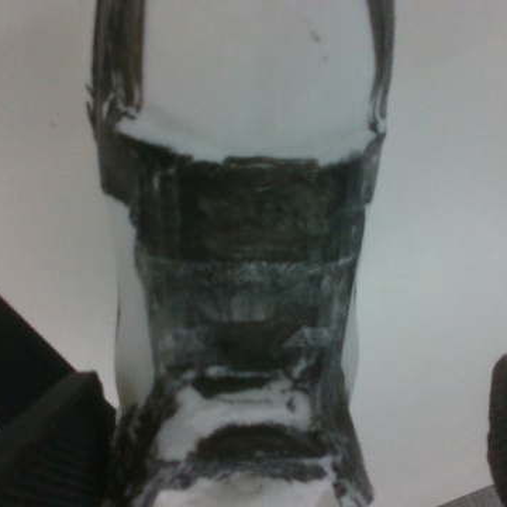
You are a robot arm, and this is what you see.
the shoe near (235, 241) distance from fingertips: 4.6 cm
